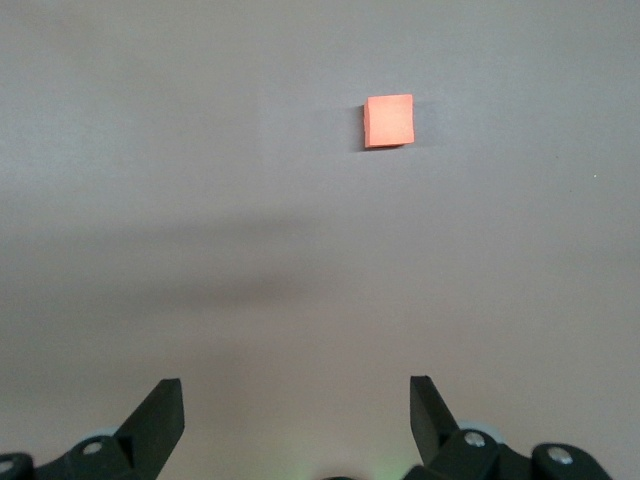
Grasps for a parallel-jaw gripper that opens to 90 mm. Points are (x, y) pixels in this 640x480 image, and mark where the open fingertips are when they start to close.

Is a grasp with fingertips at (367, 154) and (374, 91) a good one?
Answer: Yes

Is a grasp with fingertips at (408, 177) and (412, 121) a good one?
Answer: No

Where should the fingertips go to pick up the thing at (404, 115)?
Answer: [[357, 125], [415, 121]]

